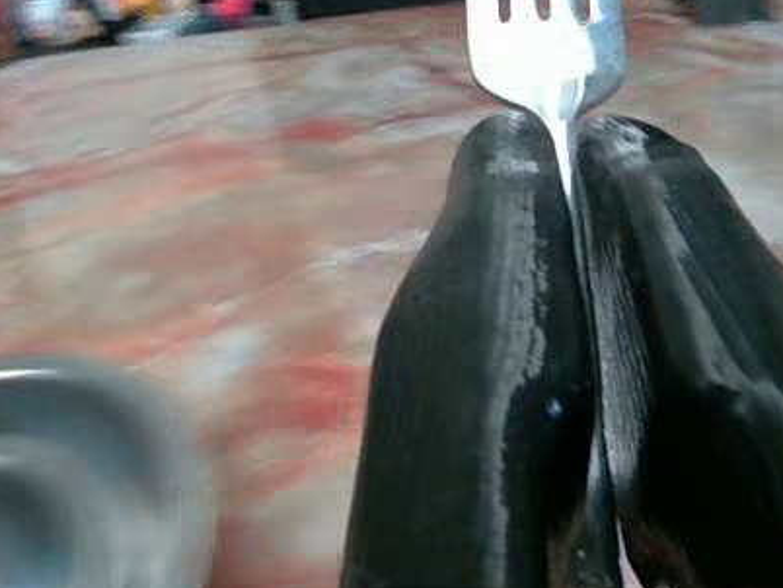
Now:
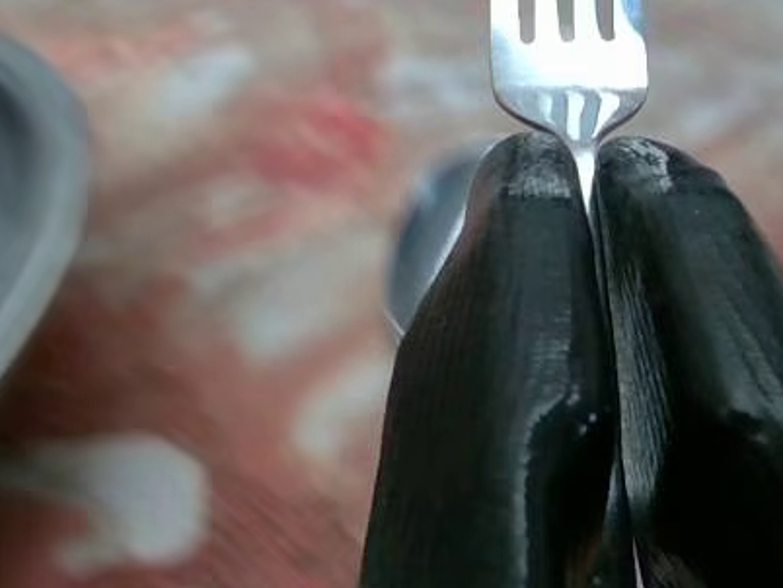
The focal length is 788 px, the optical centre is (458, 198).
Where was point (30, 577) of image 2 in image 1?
out of view
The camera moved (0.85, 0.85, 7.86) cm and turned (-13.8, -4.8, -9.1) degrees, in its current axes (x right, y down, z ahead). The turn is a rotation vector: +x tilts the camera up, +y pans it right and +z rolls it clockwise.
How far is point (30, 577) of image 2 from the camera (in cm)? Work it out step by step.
In image 1: out of view, so can't triangulate
Estimated depth ≈ 12.2 cm
